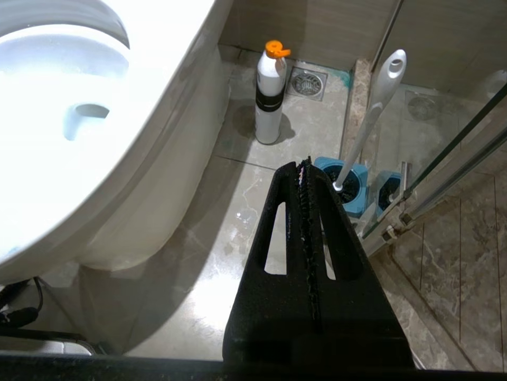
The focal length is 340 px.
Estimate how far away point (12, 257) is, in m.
0.30
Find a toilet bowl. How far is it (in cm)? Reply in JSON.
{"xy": [77, 96], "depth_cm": 56.7}
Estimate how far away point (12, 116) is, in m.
0.51
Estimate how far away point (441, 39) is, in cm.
75.4
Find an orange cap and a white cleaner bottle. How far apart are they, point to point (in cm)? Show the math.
Orange cap: pixel (274, 45), depth ≈ 60.4 cm
White cleaner bottle: pixel (272, 66), depth ≈ 61.8 cm
Offset in the image plane ≈ 3.3 cm
Depth offset = 61.8 - 60.4 = 1.4 cm
Total distance = sqrt(offset in the image plane^2 + depth offset^2) = sqrt(3.3^2 + 1.4^2) = 3.6 cm
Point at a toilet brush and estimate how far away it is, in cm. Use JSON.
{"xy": [347, 173], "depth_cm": 55.7}
